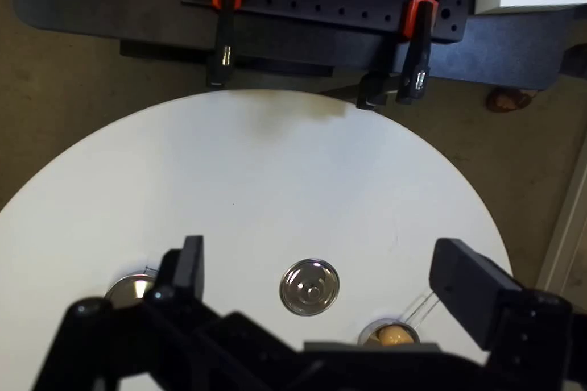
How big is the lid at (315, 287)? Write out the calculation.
Actual span ≈ 9.2 cm
Opposite edges: (280, 287), (338, 287)
Apparent span = 338 − 280 = 58 px
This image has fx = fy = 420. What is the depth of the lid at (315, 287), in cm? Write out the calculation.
Distance = focal length × actual span / apparent span = 420 × 9.2 / 58 = 66.6 cm
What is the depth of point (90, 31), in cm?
43.7
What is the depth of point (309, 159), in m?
0.602
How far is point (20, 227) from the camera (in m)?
0.572
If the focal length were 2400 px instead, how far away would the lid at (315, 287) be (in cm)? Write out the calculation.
Distance = focal length × actual span / apparent span = 2400 × 9.2 / 58 = 380.7 cm
